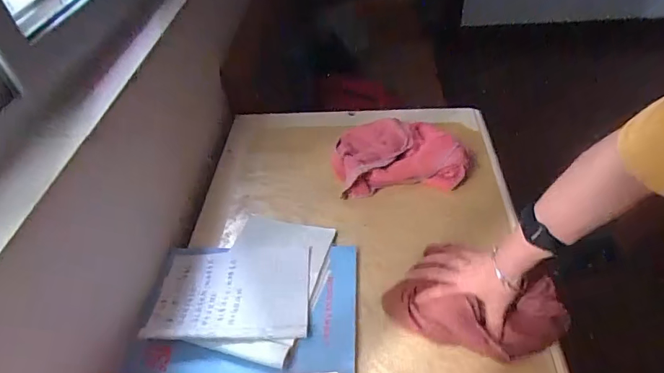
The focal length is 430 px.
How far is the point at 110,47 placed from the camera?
2.272 feet

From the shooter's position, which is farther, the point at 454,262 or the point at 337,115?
the point at 337,115

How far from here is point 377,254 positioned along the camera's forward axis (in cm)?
66.0

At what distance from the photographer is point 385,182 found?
741mm

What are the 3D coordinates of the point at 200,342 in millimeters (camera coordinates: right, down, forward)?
(-164, 194, 545)

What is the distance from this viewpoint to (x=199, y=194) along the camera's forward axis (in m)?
0.846

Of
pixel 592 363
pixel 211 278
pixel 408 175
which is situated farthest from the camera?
pixel 408 175

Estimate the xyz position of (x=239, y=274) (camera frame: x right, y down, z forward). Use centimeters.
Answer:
(-13.2, 12.6, 62.8)

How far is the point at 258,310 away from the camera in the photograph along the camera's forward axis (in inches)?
22.83

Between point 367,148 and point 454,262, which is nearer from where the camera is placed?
point 454,262

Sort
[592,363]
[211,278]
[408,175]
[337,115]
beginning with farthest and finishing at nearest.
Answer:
[337,115] → [408,175] → [211,278] → [592,363]

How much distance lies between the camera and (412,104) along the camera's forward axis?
2.924 ft

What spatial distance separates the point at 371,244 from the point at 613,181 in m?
0.356

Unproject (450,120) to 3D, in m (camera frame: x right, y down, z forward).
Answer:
(0.243, -0.135, 0.886)

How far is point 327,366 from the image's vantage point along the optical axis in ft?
1.731

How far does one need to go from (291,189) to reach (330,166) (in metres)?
0.081

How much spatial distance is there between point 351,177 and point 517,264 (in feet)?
1.021

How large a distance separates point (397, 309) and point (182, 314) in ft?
0.928

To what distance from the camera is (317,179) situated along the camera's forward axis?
0.770 metres

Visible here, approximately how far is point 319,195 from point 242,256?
0.176m

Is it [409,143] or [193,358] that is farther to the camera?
[409,143]

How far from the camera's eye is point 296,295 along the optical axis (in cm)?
59.9

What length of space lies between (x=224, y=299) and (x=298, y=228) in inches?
6.24
